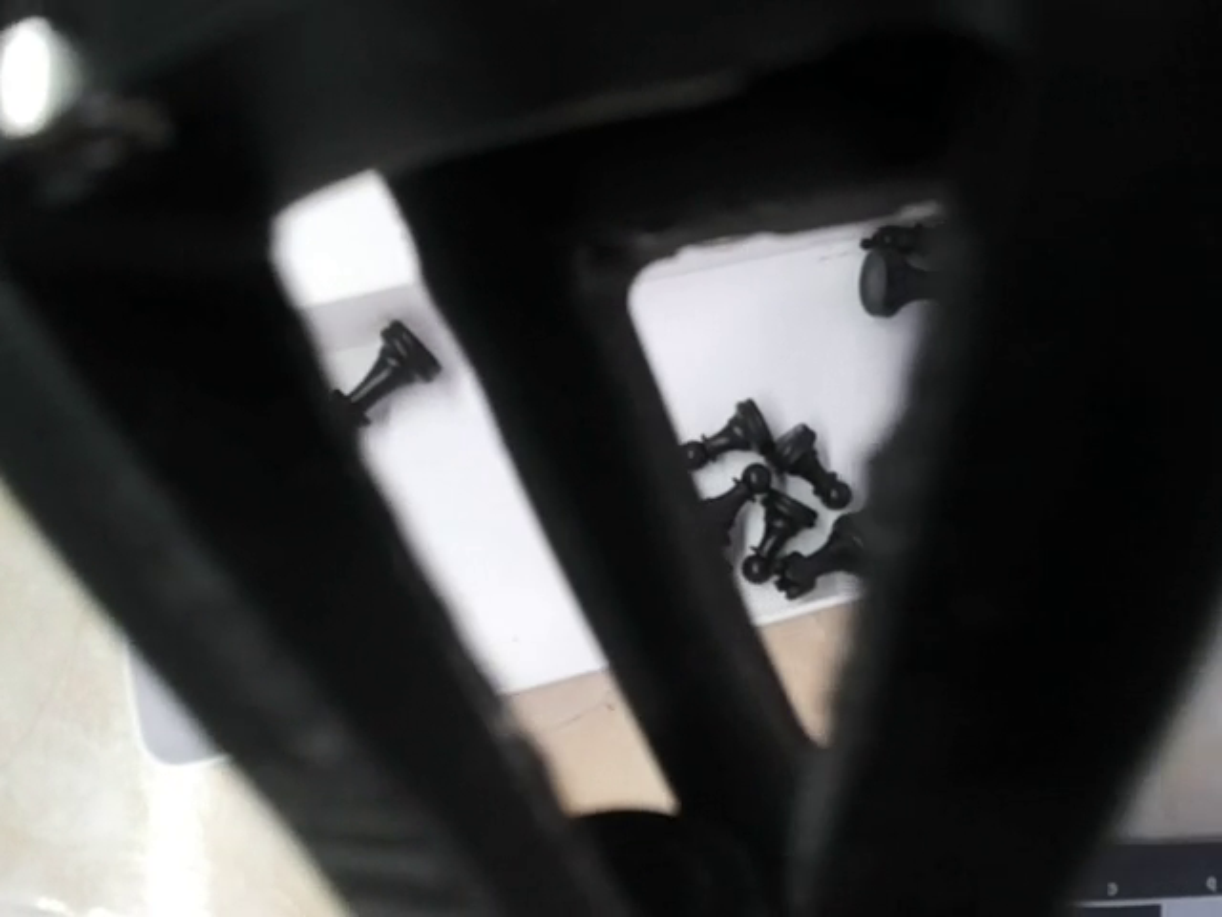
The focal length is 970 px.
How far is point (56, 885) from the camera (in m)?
0.223
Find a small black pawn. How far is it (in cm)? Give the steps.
Position in the image: (795, 457)
Opposite edges: (785, 433), (835, 510)
Span in pixels = √((835 − 785)² + (510 − 433)²) = 92 px
Physical span ≈ 2.5 cm
Depth = focal length × physical span ÷ span in pixels = 970 × 2.5 ÷ 92 = 26.4 cm
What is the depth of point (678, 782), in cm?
7.7
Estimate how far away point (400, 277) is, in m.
0.266
